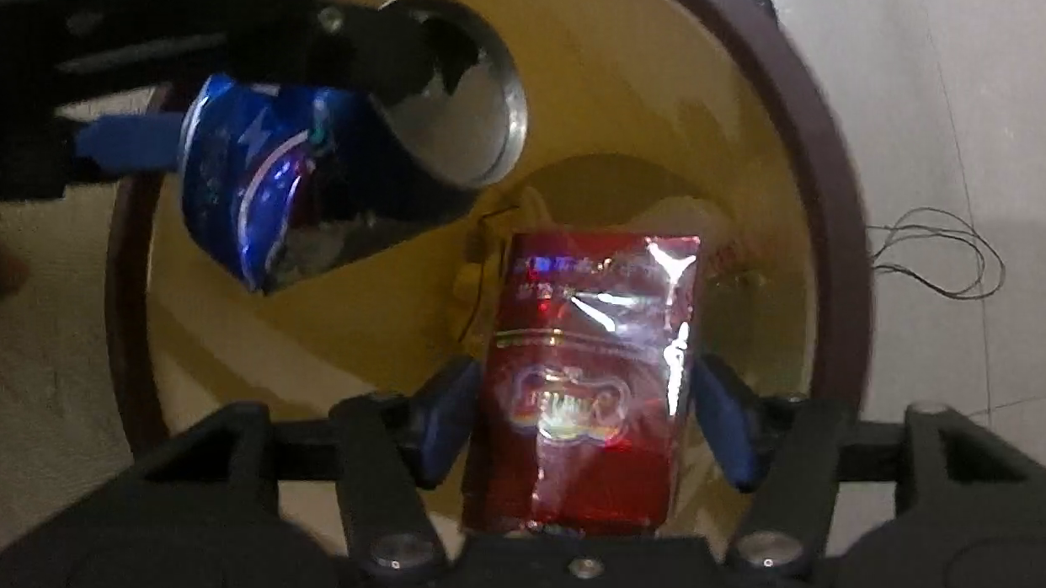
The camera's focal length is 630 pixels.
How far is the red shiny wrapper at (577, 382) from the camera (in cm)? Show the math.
True size ≈ 4.3 cm
Opposite edges: (484, 376), (688, 391)
Size in pixels = √((688 - 484)² + (391 - 376)²) = 205 px
Distance from the camera = focal length · true size / size in pixels = 630 · 4.3 / 205 = 13.2 cm
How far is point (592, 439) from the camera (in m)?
0.122
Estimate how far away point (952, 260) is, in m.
0.571
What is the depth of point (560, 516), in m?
0.118
